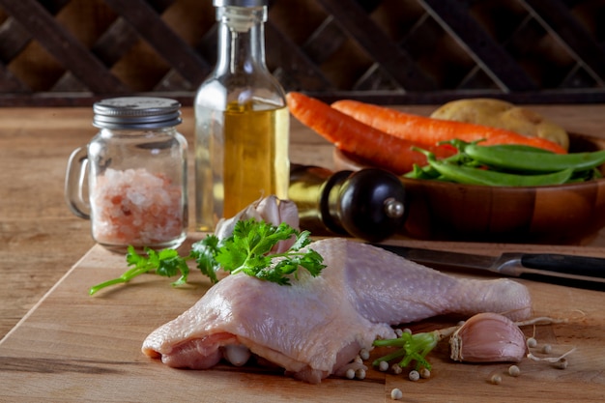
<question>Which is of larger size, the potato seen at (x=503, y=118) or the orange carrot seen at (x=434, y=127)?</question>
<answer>The orange carrot, at its longest.</answer>
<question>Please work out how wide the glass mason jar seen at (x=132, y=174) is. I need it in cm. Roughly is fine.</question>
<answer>Probably around 8 centimetres.</answer>
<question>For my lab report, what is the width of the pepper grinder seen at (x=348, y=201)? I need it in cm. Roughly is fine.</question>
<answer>I'd estimate 4 centimetres.</answer>
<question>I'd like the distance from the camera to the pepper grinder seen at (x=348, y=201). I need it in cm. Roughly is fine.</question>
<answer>It's 86 centimetres away.</answer>
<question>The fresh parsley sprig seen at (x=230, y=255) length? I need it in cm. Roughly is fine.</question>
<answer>13 centimetres.</answer>
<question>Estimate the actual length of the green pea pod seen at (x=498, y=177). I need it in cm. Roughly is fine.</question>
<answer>Estimated 9 centimetres.</answer>
